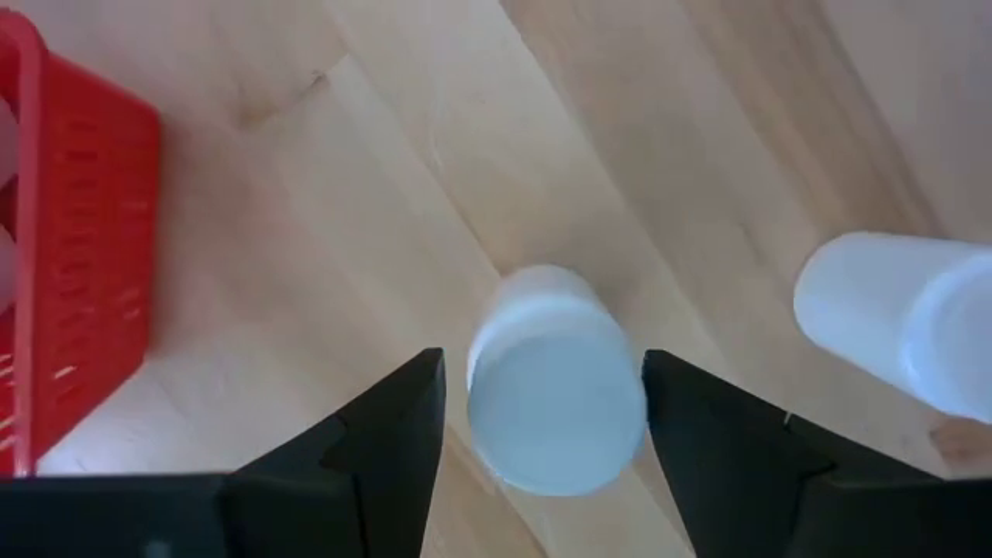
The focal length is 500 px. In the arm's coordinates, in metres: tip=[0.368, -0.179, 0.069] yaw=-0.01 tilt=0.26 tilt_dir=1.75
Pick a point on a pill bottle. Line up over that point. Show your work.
Pill bottle: at (554, 382)
Going straight down, the gripper lands at: (546, 371)
Error right in the picture ≈ 0.001 m
Error up in the picture ≈ 0.001 m
Picture right, in the arm's axes = (cos(yaw), sin(yaw)) = (cos(-0.01), sin(-0.01)) = (1.000, -0.010)
Picture up, in the arm's axes = (-sin(yaw), cos(yaw)) = (0.010, 1.000)
Move = error right · picture right + error up · picture up = 0.001 · (1.000, -0.010) + 0.001 · (0.010, 1.000) = (0.001, 0.001) m
Target = tip + move = (0.368, -0.179) + (0.001, 0.001) = (0.369, -0.178) m
Distance to move = √(0.001² + 0.001²) = 0.001 m
Lined up already (within 0.02 m)? 0.001 < 0.02, so yes
